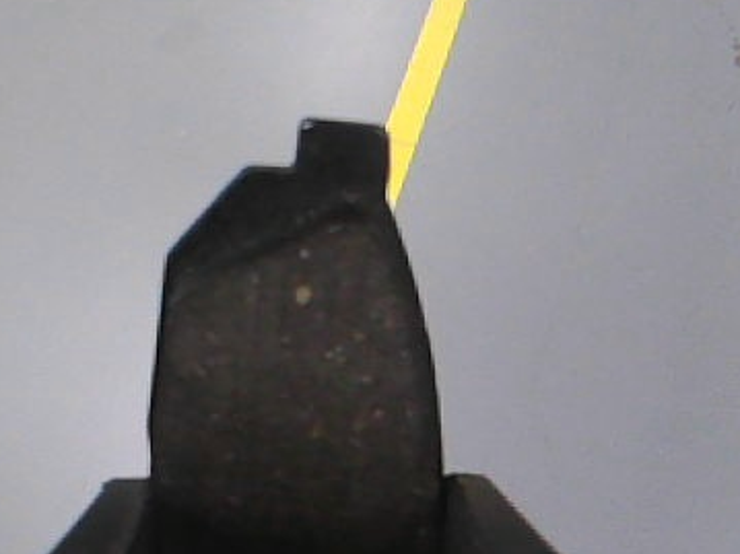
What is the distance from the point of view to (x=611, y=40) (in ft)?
5.046

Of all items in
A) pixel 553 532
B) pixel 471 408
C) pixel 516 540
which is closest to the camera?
pixel 516 540

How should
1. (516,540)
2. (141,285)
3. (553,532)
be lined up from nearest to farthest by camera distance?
1. (516,540)
2. (553,532)
3. (141,285)

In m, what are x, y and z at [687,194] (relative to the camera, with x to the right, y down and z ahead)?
(0.418, -0.109, 1.393)

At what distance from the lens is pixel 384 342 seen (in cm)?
12.0

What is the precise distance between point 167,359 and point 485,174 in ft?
4.355

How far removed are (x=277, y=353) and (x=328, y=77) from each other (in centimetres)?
143.2

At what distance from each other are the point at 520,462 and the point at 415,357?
1.118 m

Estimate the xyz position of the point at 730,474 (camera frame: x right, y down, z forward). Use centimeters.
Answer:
(40.7, 22.5, 119.3)

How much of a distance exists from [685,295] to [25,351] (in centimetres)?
84.1

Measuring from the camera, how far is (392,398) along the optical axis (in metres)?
0.120

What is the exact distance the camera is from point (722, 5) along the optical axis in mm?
1560

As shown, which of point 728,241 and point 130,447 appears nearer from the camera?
point 130,447

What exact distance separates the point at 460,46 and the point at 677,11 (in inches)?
12.59

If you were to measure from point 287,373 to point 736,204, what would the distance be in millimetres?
1355

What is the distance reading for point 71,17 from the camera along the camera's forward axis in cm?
160.7

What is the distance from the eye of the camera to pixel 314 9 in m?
1.592

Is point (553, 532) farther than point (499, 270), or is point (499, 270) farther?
point (499, 270)

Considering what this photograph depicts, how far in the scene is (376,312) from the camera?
120 millimetres

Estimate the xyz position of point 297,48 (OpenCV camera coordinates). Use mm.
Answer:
(-110, -348, 1553)

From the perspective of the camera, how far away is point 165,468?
0.119 metres

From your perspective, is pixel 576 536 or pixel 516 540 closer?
pixel 516 540

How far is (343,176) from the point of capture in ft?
0.406
